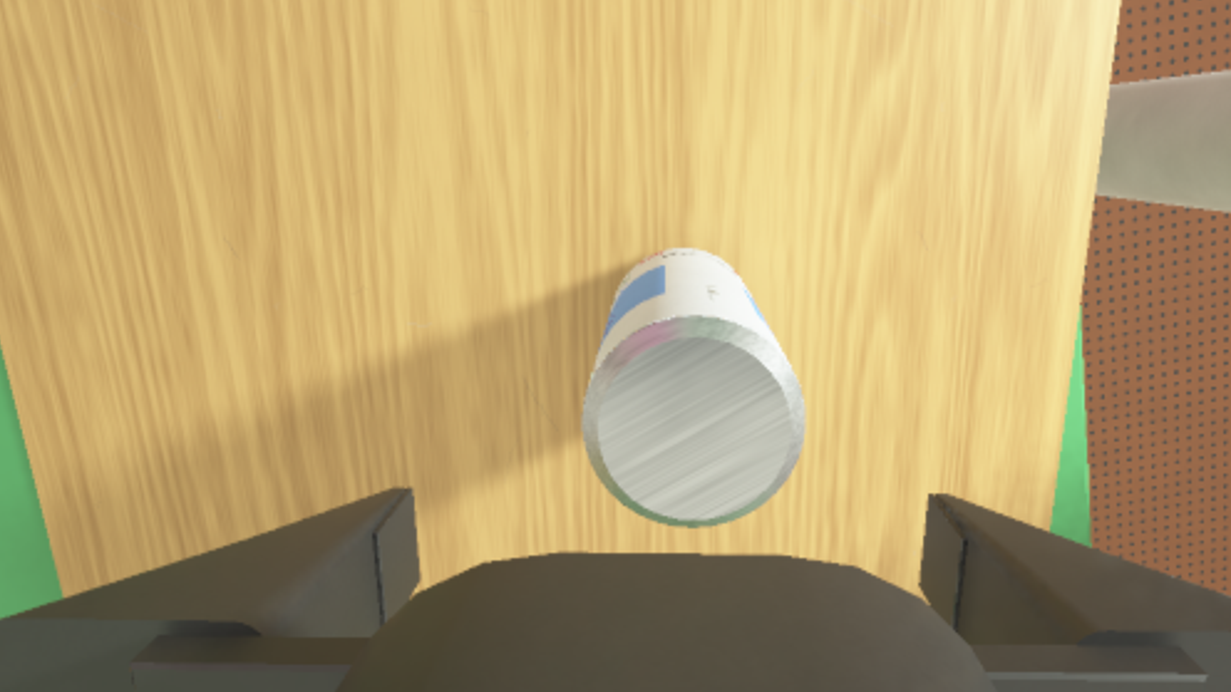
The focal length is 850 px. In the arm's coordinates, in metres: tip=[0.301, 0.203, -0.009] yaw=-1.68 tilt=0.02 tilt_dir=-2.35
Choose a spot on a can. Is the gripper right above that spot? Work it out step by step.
Can: pixel (691, 395)
Spot straight below the gripper: (667, 426)
Offset right in the picture ≈ 0.005 m
Offset up in the picture ≈ 0.008 m
Picture right, in the arm's axes = (cos(yaw), sin(yaw)) = (cos(-1.68), sin(-1.68)) = (-0.109, -0.994)
Picture up, in the arm's axes = (-sin(yaw), cos(yaw)) = (0.994, -0.109)
Move = offset right × picture right + offset up × picture up = 0.005 × (-0.109, -0.994) + 0.008 × (0.994, -0.109) = (0.007, -0.006) m
Target = tip + move = (0.301, 0.203) + (0.007, -0.006) = (0.308, 0.197) m
Length of the move = √(0.007² + (-0.006)²) = 0.009 m
Lined up (within 0.02 m)? 0.009 < 0.02, so yes
